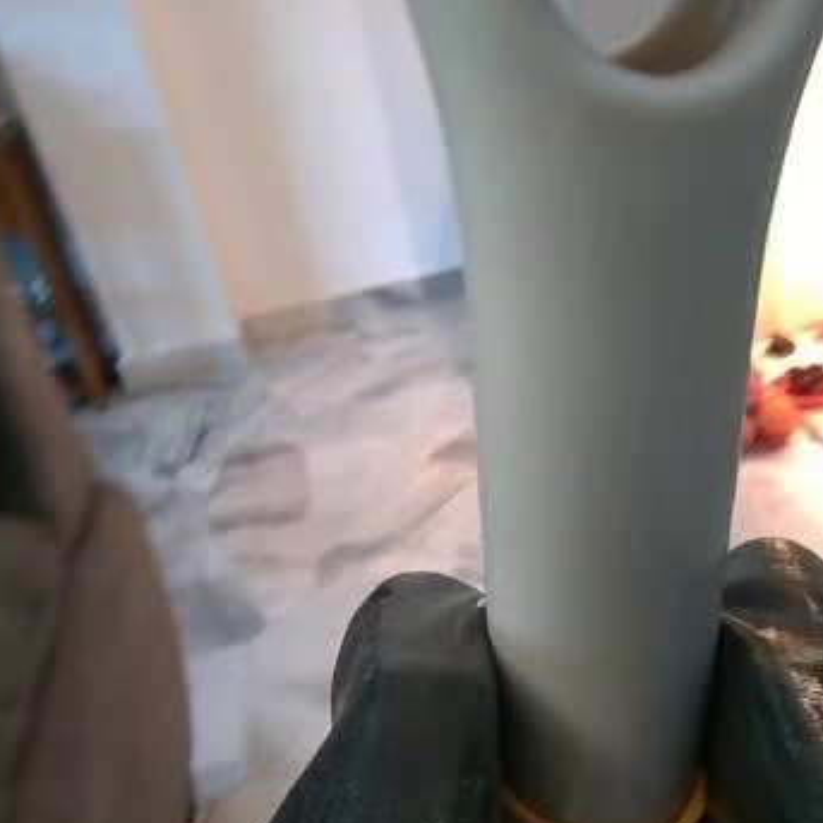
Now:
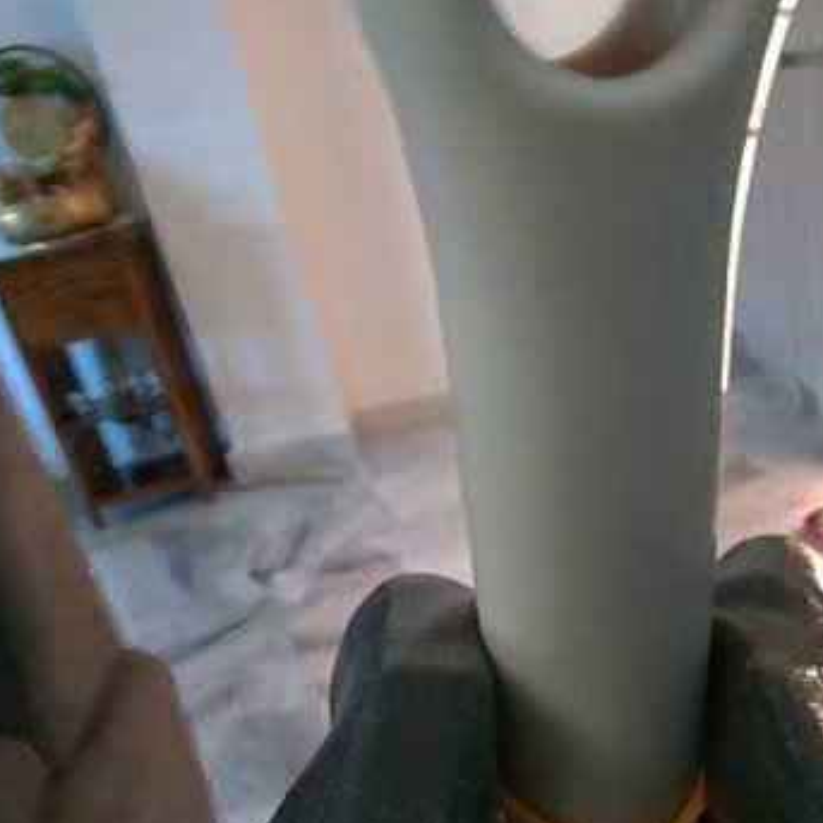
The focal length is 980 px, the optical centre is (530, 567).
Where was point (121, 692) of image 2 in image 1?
[102, 509]
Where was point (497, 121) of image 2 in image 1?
moved
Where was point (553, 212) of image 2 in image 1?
moved
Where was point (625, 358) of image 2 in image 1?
moved
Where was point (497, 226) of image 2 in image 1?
moved
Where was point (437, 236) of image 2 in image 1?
moved
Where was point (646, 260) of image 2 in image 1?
moved
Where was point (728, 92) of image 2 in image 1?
on the gripper
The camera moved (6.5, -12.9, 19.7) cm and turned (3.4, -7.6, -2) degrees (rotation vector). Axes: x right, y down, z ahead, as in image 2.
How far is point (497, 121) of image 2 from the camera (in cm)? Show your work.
In image 1: it moved, so can't triangulate
Depth ≈ 6.0 cm
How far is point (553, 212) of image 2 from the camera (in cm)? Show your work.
In image 1: it moved, so can't triangulate
Depth ≈ 6.2 cm
